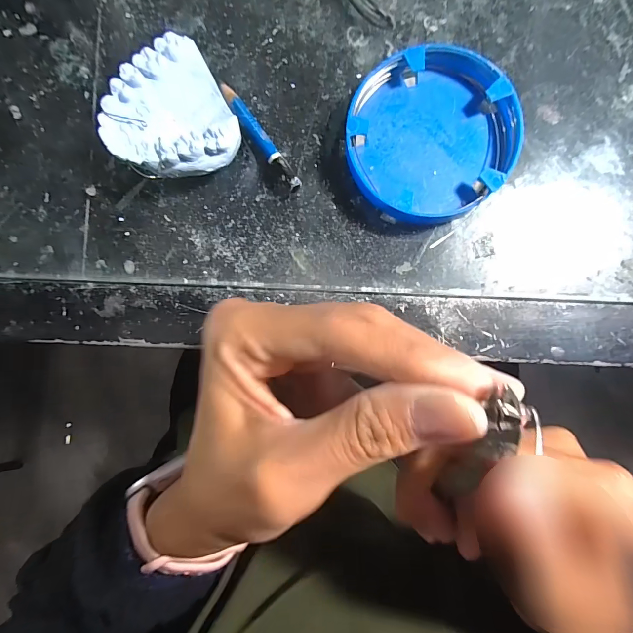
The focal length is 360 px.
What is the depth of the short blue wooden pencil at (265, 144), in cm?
18.1
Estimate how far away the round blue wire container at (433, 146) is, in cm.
17.5
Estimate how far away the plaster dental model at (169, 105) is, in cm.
17.5
